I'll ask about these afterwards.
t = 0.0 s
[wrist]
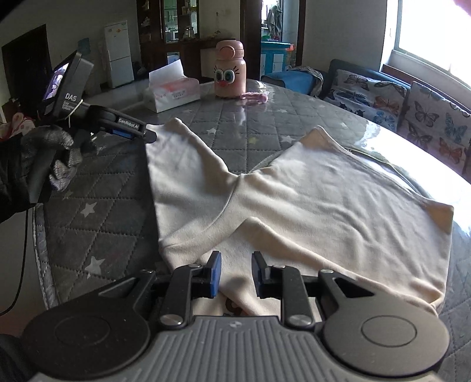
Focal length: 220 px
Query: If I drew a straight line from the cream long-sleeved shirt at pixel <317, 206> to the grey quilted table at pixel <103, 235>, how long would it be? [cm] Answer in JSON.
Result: {"answer_cm": 24.6}
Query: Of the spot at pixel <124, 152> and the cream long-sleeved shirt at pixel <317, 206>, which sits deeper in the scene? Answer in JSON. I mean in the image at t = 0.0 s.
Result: {"answer": "spot at pixel <124, 152>"}
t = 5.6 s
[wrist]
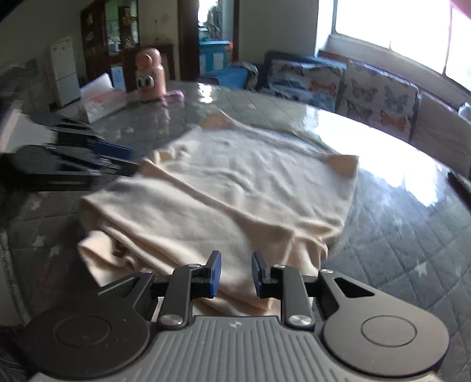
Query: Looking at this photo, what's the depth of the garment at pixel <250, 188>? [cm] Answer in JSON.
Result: {"answer_cm": 27.2}
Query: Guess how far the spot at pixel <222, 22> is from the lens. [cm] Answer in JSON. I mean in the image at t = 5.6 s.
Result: {"answer_cm": 307.3}
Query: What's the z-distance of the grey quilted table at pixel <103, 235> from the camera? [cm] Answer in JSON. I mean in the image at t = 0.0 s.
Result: {"answer_cm": 20.8}
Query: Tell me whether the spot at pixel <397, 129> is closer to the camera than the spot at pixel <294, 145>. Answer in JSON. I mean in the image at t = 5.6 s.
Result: {"answer": false}
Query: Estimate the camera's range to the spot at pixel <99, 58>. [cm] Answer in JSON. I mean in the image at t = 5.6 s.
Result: {"answer_cm": 293.3}
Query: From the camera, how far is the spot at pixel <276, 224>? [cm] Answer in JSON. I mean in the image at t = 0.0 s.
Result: {"answer_cm": 21.9}
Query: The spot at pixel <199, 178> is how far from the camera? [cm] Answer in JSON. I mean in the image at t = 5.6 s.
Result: {"answer_cm": 28.4}
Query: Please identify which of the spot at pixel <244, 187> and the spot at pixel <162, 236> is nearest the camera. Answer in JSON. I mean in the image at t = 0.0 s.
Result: {"answer": "spot at pixel <162, 236>"}
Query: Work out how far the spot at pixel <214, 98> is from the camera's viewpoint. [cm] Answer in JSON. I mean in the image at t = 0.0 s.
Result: {"answer_cm": 50.8}
